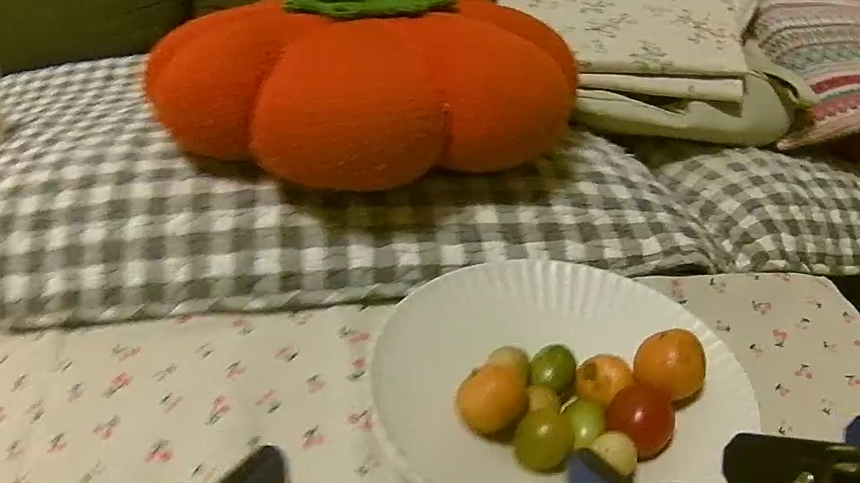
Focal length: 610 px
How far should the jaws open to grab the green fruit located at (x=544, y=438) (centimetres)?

2.8 cm

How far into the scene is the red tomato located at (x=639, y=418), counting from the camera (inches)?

11.1 in

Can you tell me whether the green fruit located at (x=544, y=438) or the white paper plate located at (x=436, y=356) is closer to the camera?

the green fruit

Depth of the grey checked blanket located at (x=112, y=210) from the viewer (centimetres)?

37.1 cm

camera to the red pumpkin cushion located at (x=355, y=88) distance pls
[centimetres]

35.2 cm

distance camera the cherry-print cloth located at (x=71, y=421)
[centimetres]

30.1 cm

